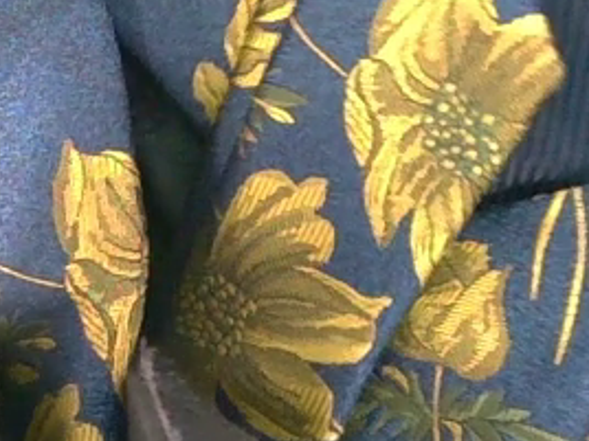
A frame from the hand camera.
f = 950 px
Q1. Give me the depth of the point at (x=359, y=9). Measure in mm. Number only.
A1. 129

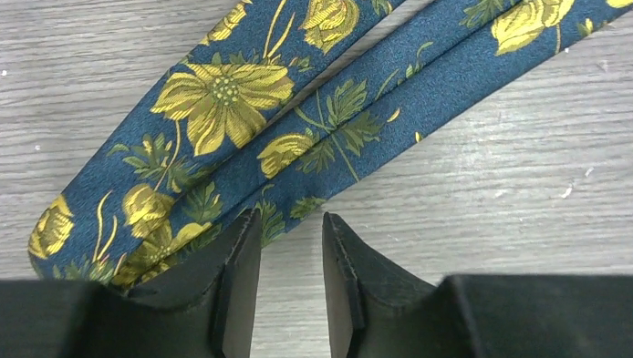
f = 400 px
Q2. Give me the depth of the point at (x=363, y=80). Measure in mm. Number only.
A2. 142

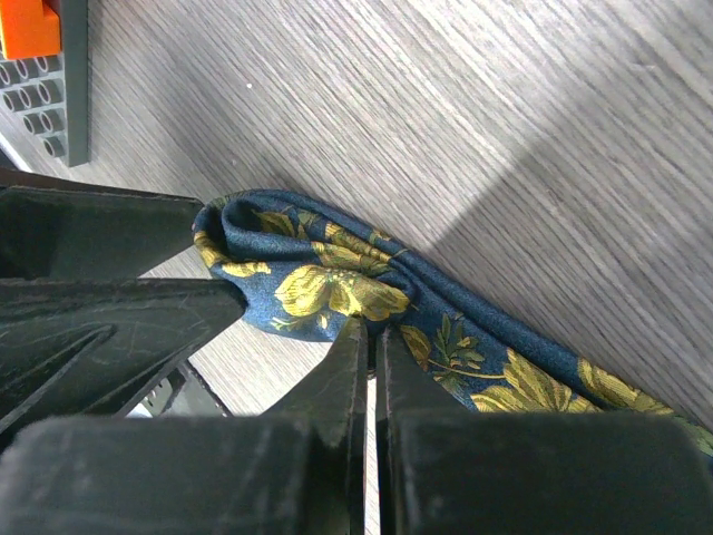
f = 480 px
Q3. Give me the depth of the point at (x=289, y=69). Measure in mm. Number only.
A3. 137

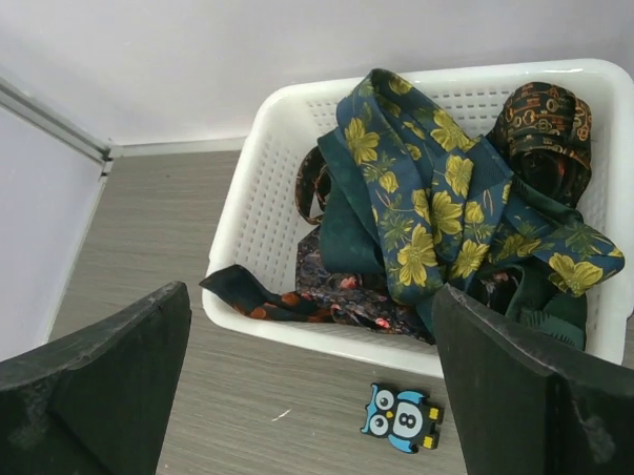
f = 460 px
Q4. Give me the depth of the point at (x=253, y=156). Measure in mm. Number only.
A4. 481

